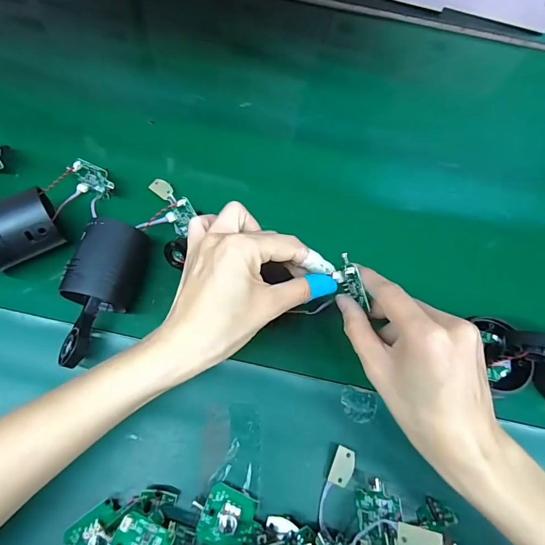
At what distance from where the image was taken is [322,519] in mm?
290

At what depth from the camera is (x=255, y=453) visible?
29.8 cm

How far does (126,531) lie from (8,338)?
0.774 ft

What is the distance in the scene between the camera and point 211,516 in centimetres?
27.5

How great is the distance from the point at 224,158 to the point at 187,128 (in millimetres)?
113

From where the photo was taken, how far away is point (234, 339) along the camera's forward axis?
0.763ft

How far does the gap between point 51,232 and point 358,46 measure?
571 mm

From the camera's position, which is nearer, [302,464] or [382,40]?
[302,464]

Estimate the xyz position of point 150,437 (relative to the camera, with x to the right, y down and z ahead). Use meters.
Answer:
(-0.096, 0.126, 0.300)

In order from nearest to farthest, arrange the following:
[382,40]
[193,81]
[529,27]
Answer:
1. [529,27]
2. [382,40]
3. [193,81]

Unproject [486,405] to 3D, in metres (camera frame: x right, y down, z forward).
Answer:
(0.123, 0.075, 0.232)

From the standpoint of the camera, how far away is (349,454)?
0.982ft

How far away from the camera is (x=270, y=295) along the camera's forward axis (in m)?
0.243

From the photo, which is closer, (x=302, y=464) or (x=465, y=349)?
(x=465, y=349)

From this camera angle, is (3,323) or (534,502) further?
(3,323)

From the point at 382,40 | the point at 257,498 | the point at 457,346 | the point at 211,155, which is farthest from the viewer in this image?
the point at 211,155

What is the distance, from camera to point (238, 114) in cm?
78.2

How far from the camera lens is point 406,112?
2.549 ft

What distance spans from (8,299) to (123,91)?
19.82 inches

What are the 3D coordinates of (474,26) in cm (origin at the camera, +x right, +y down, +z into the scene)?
(29.2, -36.0, 52.3)

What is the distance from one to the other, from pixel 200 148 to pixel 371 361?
71.9 centimetres

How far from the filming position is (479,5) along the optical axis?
1.638 ft

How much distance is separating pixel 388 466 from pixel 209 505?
0.454ft
